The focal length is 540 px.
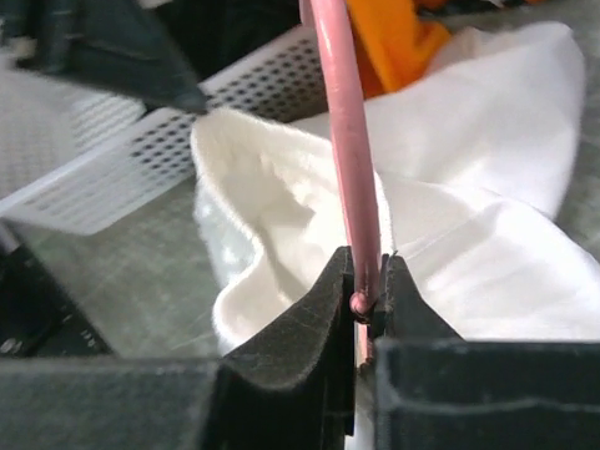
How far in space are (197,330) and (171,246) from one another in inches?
3.49

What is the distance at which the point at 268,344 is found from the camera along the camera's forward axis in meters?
0.086

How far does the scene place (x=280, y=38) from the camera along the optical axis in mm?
401

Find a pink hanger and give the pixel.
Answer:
(338, 91)

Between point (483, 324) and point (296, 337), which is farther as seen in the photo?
point (483, 324)

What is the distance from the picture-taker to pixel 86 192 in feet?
1.521

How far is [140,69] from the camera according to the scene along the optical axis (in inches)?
12.33

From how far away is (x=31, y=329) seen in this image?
49.5 centimetres

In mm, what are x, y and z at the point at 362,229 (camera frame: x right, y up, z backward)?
(14, -1, -116)

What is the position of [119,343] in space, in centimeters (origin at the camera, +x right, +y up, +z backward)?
(-13.9, -9.3, -46.2)

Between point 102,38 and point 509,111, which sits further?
point 509,111

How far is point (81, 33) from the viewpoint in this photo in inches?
11.62

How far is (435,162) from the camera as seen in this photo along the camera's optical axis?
0.376 m

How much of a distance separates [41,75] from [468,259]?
255 mm

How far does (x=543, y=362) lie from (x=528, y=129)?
35.0cm

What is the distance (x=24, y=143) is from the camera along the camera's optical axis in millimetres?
567

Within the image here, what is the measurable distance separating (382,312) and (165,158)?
398 mm
